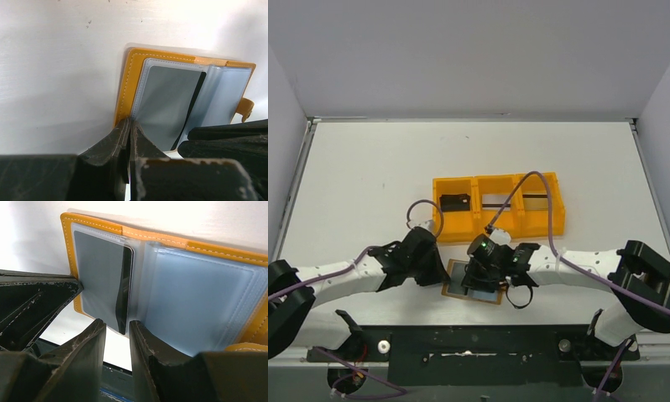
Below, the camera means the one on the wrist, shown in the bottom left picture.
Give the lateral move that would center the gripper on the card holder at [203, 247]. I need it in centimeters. That's 5.2 cm right.
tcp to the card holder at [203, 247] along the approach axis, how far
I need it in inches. It's 0.5 in.
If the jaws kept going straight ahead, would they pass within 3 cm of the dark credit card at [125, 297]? Yes
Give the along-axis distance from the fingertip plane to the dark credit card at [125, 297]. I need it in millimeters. About 17 mm, forward only.
